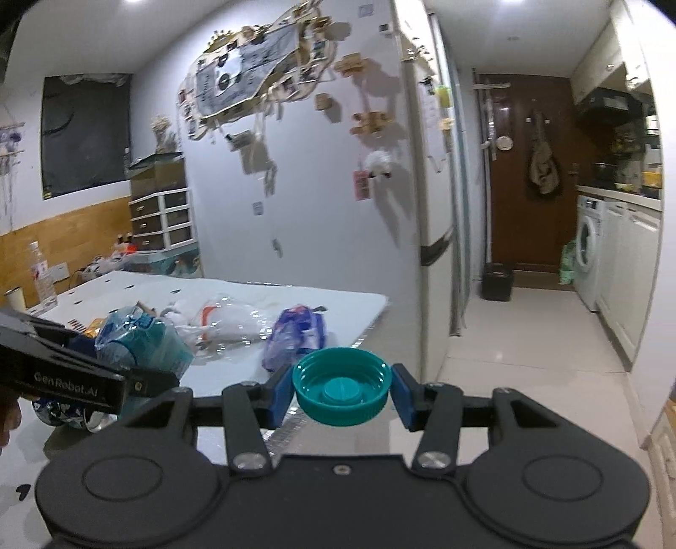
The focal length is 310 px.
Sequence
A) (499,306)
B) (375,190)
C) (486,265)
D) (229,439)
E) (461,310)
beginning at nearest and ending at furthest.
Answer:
(229,439), (375,190), (461,310), (499,306), (486,265)

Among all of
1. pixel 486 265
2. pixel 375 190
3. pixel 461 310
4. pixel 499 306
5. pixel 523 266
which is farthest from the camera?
pixel 523 266

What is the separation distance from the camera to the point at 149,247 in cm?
139.2

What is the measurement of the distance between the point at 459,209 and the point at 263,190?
103.8 centimetres

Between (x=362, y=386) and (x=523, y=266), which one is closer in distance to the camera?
(x=362, y=386)

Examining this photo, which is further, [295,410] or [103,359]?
[295,410]

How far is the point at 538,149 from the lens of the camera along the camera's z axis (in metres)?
2.294

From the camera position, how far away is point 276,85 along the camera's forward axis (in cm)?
102.9

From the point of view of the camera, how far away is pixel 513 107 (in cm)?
225.0

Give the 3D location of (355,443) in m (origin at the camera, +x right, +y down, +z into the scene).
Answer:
(0.014, 0.223, 0.432)

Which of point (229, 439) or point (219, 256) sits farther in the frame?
point (219, 256)

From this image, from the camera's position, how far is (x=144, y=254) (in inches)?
52.50

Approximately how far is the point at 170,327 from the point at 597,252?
8.187 ft

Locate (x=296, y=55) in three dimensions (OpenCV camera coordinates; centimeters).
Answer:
(-19.1, -91.1, 93.9)

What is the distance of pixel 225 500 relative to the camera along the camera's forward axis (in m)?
0.043

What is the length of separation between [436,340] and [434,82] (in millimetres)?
1127

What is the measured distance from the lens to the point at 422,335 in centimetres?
117.9

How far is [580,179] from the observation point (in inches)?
86.33

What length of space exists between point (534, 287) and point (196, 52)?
3013 mm

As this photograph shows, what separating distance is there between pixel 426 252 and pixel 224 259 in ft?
3.215

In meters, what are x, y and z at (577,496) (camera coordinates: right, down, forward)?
(0.042, 0.037, 0.036)

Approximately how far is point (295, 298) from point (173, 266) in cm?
115.7

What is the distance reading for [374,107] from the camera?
91.6 centimetres
